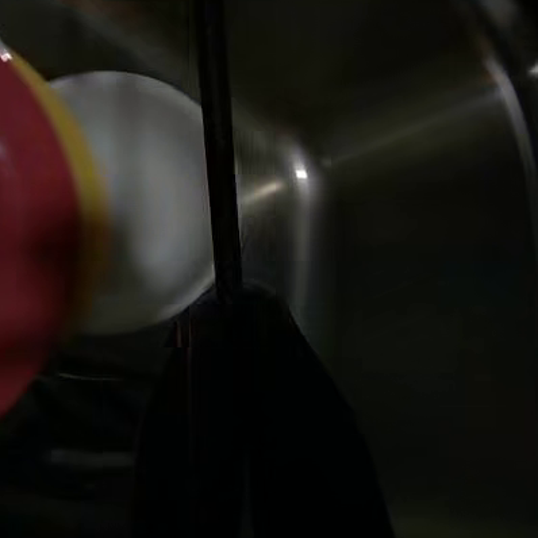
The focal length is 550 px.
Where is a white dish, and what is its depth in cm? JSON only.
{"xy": [142, 127], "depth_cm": 37.2}
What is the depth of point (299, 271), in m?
0.458
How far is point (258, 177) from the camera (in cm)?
45.1
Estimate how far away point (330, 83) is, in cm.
39.0
